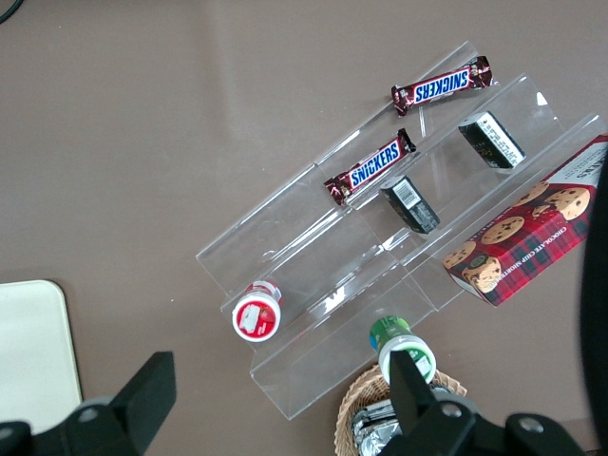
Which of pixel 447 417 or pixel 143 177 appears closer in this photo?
pixel 447 417

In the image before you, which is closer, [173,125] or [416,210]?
[416,210]

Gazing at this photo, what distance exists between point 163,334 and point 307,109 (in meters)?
0.42

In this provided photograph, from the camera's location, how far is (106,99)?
0.57 m

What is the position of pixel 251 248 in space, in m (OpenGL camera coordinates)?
(-0.092, -0.036, -0.590)

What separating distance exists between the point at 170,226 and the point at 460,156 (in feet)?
1.52

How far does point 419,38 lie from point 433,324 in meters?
0.44

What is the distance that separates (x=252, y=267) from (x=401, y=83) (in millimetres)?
365

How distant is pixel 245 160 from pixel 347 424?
0.44 metres

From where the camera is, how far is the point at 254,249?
0.59 m

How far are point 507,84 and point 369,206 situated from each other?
276 mm

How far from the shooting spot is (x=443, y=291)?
0.48 metres

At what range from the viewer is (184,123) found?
1.884ft

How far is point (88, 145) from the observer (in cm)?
57.4

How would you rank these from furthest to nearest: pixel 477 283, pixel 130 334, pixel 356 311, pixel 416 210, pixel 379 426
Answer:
pixel 130 334 → pixel 379 426 → pixel 356 311 → pixel 416 210 → pixel 477 283

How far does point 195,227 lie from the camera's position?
0.59 metres

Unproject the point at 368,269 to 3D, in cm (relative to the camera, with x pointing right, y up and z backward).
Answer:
(9.0, -6.9, -58.5)

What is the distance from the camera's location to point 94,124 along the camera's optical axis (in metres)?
0.57

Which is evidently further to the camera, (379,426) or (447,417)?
(379,426)

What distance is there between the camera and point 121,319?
0.60m

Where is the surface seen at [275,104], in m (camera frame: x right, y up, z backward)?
(-0.052, 0.185, -0.574)

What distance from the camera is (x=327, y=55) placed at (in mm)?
569

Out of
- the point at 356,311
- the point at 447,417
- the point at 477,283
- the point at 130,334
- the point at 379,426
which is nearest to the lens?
the point at 447,417
